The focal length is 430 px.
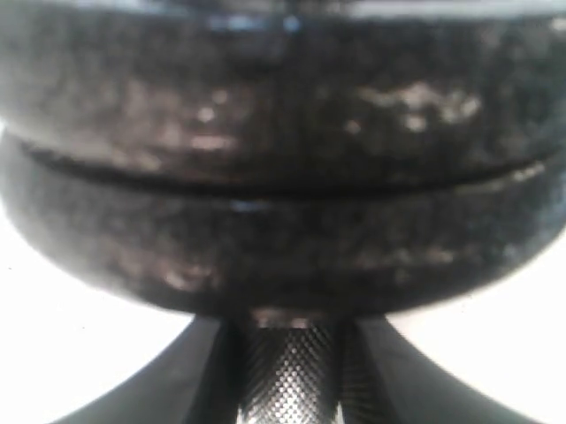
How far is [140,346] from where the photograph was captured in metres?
0.21

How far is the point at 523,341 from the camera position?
22.6cm

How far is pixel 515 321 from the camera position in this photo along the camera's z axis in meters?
0.23

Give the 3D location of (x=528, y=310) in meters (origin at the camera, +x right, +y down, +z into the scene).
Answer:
(0.127, 0.061, 0.227)

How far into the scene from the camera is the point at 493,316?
224 millimetres

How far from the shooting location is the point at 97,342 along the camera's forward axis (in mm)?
213

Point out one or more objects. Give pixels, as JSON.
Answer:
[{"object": "knurled bar", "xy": [288, 380]}]

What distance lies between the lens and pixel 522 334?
22.6 cm

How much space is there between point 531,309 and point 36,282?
24.6 cm

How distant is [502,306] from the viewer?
0.23 meters

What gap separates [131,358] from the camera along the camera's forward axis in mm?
215

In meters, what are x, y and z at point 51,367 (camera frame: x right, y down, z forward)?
(-0.110, 0.084, 0.211)

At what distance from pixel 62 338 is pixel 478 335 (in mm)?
205

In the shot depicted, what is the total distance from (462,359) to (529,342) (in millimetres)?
38
